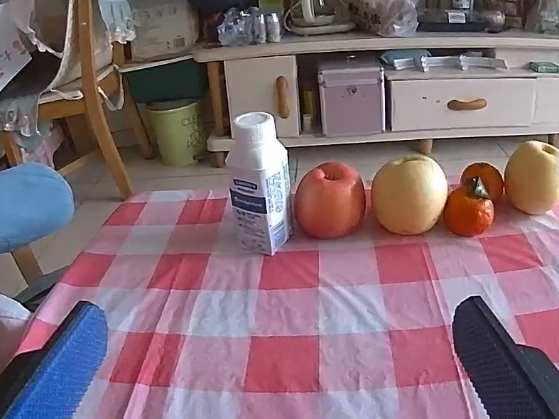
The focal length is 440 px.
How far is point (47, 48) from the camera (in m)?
1.080
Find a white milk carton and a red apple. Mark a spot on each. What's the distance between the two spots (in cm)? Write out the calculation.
White milk carton: pixel (258, 193), depth ≈ 39.8 cm
Red apple: pixel (329, 200), depth ≈ 42.0 cm
Difference across the image ≈ 6.7 cm
Depth difference = 42.0 − 39.8 = 2.2 cm
Distance = √(difference across the image² + depth difference²) = √(6.7² + 2.2²) = 7.1 cm
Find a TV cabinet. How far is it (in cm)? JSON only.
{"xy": [423, 90], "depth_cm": 140.0}
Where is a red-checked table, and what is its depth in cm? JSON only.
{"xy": [317, 388], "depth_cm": 28.9}
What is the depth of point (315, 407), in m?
0.275
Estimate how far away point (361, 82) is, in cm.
137.8
